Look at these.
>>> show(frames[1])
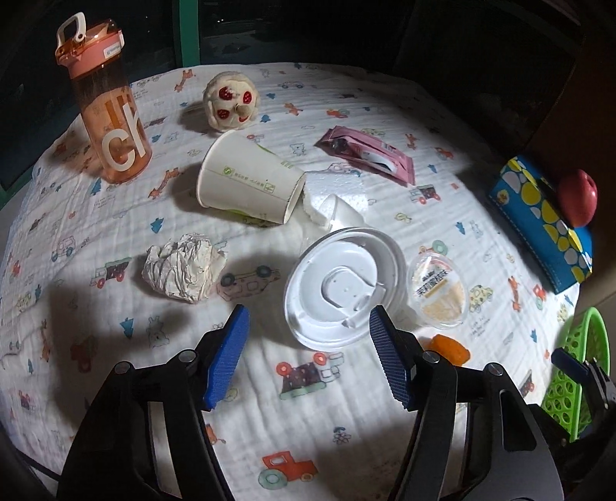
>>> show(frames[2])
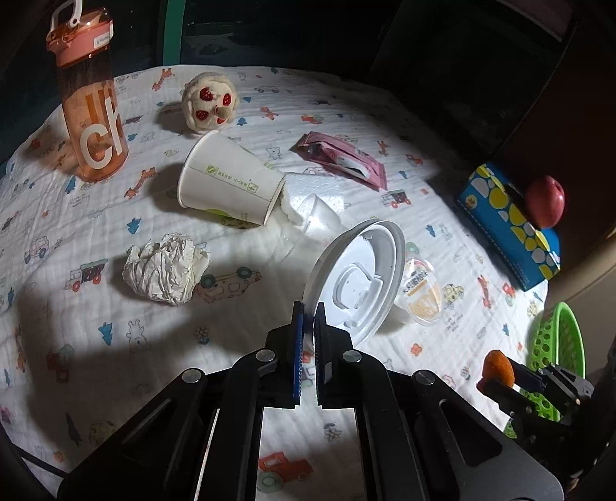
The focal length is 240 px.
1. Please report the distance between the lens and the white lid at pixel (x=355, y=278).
5.6 inches
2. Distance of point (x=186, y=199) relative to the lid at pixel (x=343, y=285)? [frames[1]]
7.3 inches
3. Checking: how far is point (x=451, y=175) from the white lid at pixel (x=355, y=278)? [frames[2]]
16.1 inches
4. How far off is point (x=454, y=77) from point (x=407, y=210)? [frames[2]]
21.1 inches
